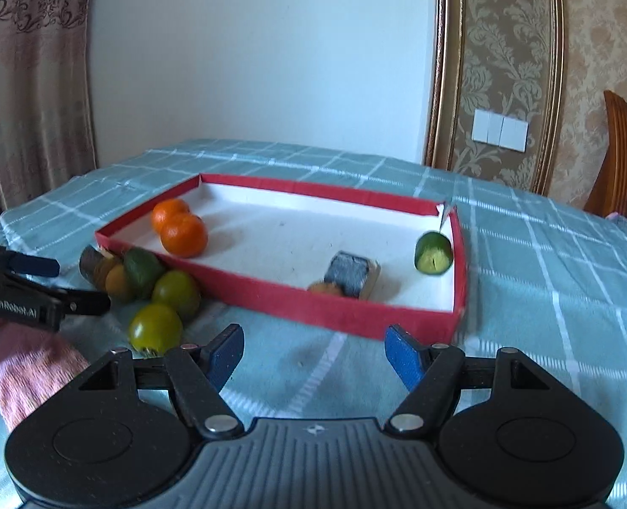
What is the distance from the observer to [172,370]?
75 millimetres

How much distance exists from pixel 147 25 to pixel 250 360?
118.4 centimetres

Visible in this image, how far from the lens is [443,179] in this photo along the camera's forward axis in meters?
0.539

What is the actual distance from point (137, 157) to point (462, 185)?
71.5 centimetres

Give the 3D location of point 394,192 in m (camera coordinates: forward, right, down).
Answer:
(0.454, 0.120, -0.092)

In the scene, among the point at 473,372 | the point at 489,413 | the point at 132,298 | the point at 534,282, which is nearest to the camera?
the point at 489,413

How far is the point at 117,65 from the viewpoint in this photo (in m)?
0.853

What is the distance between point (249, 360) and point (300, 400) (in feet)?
0.141

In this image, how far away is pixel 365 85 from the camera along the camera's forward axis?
31.81 inches

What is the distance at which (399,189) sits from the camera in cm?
46.8

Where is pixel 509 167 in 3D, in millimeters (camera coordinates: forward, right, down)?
(760, 565, -251)

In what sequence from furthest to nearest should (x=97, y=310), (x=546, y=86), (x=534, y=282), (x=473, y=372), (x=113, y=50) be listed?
1. (x=113, y=50)
2. (x=546, y=86)
3. (x=534, y=282)
4. (x=97, y=310)
5. (x=473, y=372)

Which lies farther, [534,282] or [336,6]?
[336,6]

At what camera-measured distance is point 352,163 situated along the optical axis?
0.582 metres

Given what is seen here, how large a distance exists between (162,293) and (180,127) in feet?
3.141

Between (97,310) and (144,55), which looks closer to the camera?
(97,310)

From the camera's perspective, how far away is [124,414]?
0.052 metres

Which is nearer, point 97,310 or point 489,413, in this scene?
point 489,413

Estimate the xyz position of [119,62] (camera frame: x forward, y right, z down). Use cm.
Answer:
(84.8, -72.2, -71.1)

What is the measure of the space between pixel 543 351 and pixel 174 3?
4.097ft

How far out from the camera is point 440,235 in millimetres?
260

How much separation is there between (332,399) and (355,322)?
0.171ft

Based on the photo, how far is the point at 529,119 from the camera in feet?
2.236
